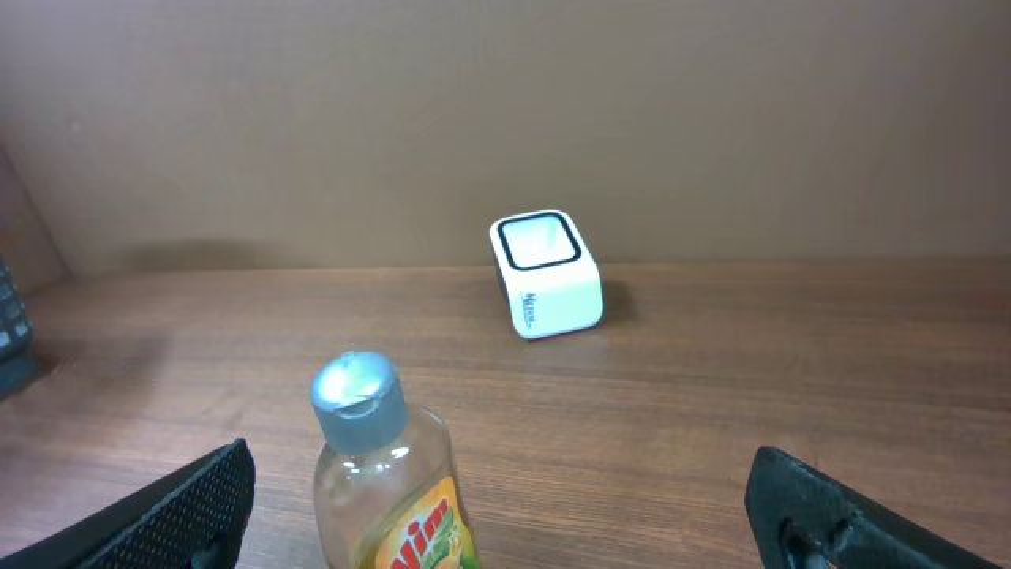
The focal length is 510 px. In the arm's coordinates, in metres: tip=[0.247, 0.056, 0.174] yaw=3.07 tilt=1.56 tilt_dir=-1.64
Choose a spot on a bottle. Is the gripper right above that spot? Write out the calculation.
Bottle: pixel (390, 514)
Going straight down, the gripper lands: below the image
Error right in the image: about -0.052 m
Error up in the image: about 0.061 m
Image right, in the arm's axes = (cos(yaw), sin(yaw)) = (cos(3.07), sin(3.07)) = (-0.997, 0.072)
Image up, in the arm's axes = (-sin(yaw), cos(yaw)) = (-0.072, -0.997)
Move = error right * image right + error up * image up = -0.052 * (-0.997, 0.072) + 0.061 * (-0.072, -0.997) = (0.047, -0.065) m
New position = tip + move = (0.247, 0.056) + (0.047, -0.065) = (0.294, -0.009) m
Length of the move = sqrt(0.047^2 + (-0.065)^2) = 0.080 m
Lined up (within 0.02 m)? 0.080 >= 0.02, so no
